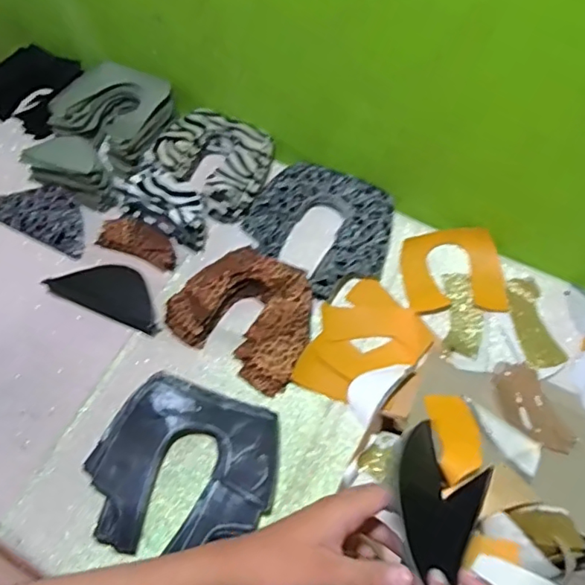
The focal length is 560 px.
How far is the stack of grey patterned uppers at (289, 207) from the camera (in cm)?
75.4
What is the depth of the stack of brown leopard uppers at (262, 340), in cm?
68.5
